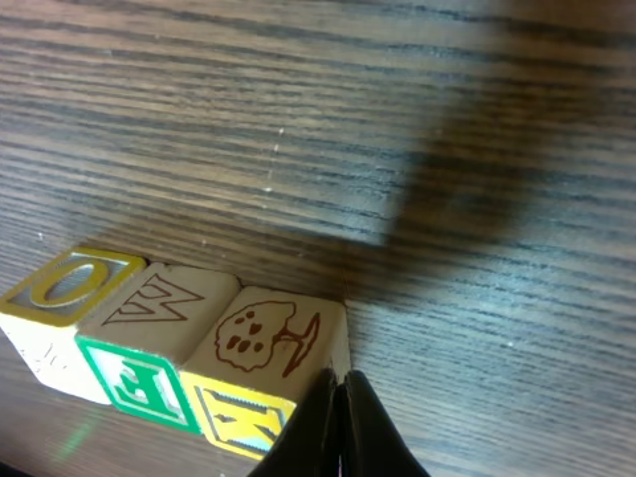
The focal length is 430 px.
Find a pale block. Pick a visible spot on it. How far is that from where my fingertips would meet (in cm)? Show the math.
Where the fingertips would meet: pixel (336, 394), depth ≈ 9.5 cm
Pale block: pixel (43, 309), depth ≈ 10.9 cm
Ahead = object depth − fingertip depth = 10.9 − 9.5 = 1.4 cm
Right of the fingertips ≈ -7.5 cm
Down from the fingertips ≈ -1.6 cm
Total distance = √(ahead² + right² + down²) = √(1.4² + (-7.5)² + (-1.6)²) = 7.8 cm
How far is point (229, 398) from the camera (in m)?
0.094
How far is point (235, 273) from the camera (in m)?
0.116
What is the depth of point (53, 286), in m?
0.116
